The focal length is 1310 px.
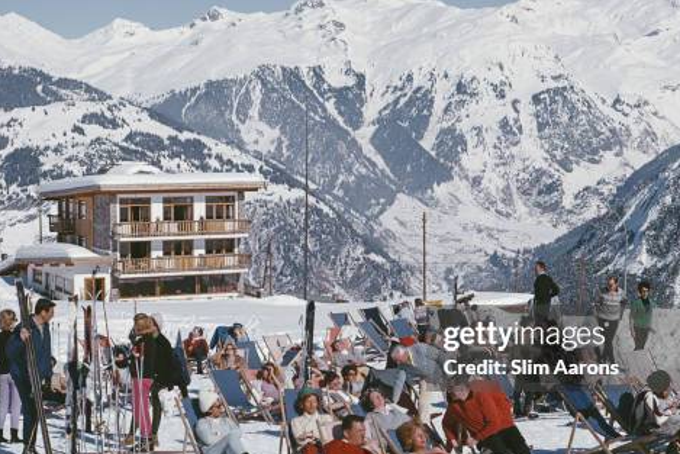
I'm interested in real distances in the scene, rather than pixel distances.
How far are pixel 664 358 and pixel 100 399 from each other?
11.3 meters

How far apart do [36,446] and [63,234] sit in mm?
53346

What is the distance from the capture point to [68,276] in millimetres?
52967

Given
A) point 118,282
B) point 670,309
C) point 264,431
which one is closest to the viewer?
point 264,431

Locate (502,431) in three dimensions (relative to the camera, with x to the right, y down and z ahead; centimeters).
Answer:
(163, 205, 1305)

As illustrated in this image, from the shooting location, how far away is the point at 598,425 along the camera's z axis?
1500 centimetres

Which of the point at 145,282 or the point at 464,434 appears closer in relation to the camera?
the point at 464,434

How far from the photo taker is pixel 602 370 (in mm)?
18996

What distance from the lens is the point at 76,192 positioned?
64.2 m

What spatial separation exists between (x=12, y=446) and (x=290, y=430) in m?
3.64

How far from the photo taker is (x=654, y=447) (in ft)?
46.9

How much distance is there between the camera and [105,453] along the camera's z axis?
597 inches

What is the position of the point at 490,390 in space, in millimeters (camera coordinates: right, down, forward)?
(1574, 1710, 13606)

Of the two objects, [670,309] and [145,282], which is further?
[145,282]

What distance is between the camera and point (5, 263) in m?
65.9

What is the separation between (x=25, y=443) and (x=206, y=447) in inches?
89.3

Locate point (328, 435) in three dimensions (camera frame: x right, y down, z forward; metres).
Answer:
(-0.13, 2.26, 14.11)

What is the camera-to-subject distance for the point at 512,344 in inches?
785

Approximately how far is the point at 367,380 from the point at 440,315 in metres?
9.25

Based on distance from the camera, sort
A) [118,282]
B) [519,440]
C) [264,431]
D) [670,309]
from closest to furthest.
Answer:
[519,440]
[264,431]
[670,309]
[118,282]

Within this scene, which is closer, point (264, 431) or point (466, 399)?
point (466, 399)

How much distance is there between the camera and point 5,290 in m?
49.1

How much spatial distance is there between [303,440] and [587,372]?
243 inches
